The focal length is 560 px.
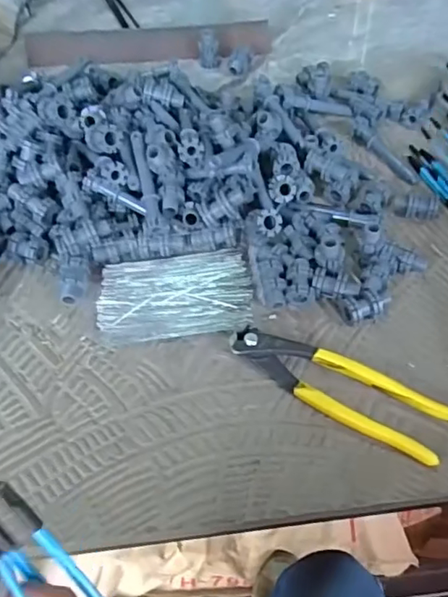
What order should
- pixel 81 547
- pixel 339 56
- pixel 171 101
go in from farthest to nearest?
pixel 339 56, pixel 171 101, pixel 81 547

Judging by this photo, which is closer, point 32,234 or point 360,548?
point 32,234

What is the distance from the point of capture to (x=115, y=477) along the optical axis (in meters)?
0.38

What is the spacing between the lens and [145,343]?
1.452 ft

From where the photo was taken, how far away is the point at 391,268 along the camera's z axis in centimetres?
45.6

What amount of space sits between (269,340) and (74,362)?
0.15m

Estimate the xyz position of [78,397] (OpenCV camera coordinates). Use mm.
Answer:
(-107, 73, 412)

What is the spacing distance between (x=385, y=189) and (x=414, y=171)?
0.192 feet

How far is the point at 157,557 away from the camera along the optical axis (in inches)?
34.40

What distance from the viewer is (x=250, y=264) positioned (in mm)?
463

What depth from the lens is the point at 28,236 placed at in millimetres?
488

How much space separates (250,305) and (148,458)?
14.7cm

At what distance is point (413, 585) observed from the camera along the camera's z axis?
923mm

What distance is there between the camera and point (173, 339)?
0.44 meters

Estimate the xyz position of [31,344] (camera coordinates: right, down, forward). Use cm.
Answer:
(-15.1, 3.6, 44.5)

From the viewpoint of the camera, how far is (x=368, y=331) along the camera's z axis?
1.435 ft

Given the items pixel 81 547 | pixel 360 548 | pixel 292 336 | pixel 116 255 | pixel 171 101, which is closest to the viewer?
pixel 81 547

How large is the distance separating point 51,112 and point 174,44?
0.25 metres

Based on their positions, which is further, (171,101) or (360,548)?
(360,548)

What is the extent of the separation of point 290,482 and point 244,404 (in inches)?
2.63

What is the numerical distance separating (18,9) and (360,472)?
672 mm

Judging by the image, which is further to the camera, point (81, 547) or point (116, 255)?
point (116, 255)

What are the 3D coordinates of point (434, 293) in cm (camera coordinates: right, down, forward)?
(17.5, -0.4, 45.9)
